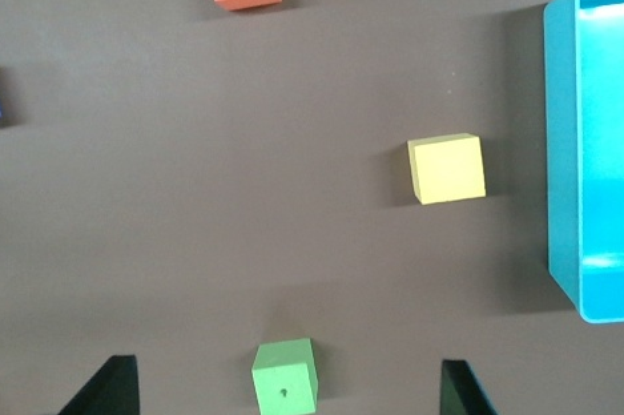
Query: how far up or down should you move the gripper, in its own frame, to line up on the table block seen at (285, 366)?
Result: down 181 mm
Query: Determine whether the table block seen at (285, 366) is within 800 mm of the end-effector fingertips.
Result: yes
